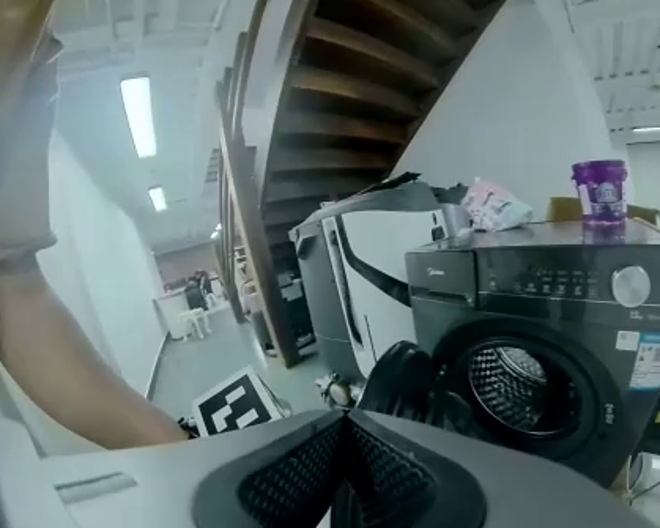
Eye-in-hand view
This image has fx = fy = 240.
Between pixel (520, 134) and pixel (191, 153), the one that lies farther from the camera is pixel (191, 153).
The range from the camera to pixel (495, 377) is 0.69 m.
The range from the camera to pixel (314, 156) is 1.70 m.
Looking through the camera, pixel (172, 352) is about 2.86 m away.
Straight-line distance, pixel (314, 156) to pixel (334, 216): 0.95 m.
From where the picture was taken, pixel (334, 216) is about 0.96 m away.
